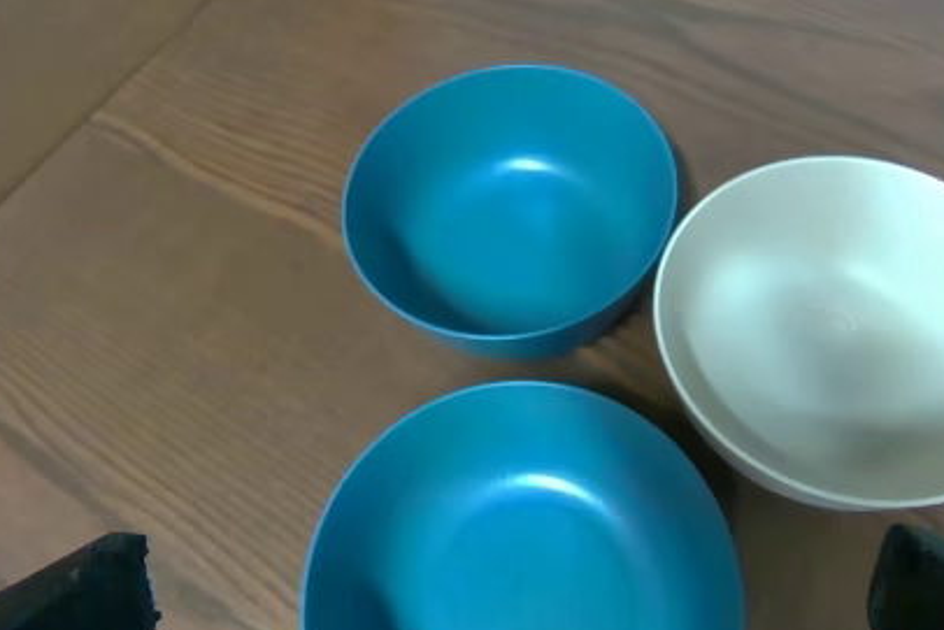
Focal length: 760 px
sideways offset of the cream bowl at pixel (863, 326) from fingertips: right by 18.8 centimeters
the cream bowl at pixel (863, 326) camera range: 38.4 centimeters
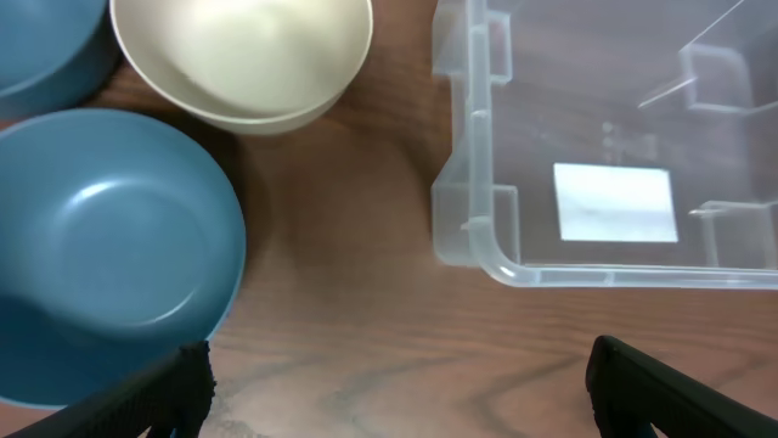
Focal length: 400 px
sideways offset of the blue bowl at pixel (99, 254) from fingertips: left by 20.3 centimeters
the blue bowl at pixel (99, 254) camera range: 27.1 centimeters
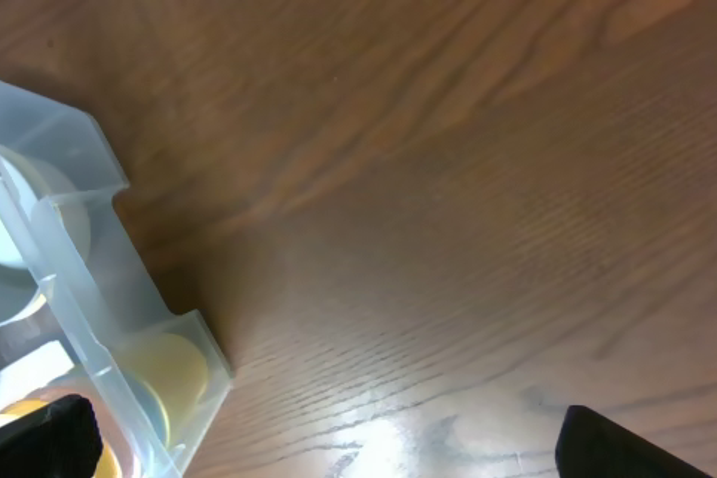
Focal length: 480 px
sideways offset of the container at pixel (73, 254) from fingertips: left by 12.0 centimeters
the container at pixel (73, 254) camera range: 23.1 centimeters
